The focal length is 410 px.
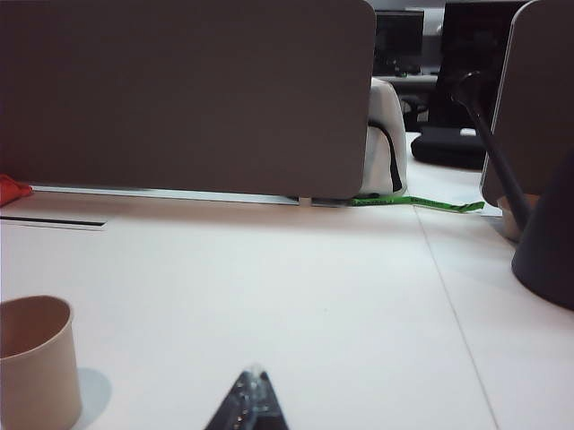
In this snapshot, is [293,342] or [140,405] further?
[293,342]

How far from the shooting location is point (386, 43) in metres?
3.754

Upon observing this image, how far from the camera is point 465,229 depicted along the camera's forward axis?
0.671 meters

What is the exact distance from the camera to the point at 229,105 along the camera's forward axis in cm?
68.9

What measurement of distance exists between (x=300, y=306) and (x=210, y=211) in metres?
0.318

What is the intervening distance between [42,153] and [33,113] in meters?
0.075

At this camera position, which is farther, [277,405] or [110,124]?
[110,124]

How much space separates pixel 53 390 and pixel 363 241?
0.444 meters

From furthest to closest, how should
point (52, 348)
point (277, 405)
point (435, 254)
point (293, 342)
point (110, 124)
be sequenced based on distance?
point (110, 124) → point (435, 254) → point (293, 342) → point (277, 405) → point (52, 348)

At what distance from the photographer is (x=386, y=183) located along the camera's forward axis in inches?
30.52

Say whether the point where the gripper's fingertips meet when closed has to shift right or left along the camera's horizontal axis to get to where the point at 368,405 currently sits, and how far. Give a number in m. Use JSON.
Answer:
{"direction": "right", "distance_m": 0.073}

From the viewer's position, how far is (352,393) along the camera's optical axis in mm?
356

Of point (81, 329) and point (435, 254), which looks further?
point (435, 254)

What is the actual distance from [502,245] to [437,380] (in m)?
0.328

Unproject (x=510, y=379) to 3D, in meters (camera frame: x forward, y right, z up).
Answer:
(0.375, 0.200, -0.152)

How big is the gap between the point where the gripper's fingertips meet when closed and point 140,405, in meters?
0.300

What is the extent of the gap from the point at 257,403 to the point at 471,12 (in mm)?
3711

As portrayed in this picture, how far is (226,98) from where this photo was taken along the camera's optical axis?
685 mm

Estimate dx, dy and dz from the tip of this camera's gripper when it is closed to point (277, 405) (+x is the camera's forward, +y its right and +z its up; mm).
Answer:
(244, -3, -122)

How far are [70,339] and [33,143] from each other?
23.74 inches

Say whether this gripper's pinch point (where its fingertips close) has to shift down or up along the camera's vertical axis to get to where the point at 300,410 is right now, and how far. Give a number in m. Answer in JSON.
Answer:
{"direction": "down", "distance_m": 0.126}

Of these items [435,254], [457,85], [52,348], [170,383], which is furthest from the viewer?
[457,85]

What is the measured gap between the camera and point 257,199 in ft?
2.573

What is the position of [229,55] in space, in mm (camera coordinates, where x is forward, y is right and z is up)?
(656, -101, 255)

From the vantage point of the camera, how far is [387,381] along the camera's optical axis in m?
0.370

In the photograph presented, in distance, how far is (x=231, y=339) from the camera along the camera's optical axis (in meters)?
0.417

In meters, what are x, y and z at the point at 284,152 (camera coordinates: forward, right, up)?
(0.711, -0.013, 0.107)
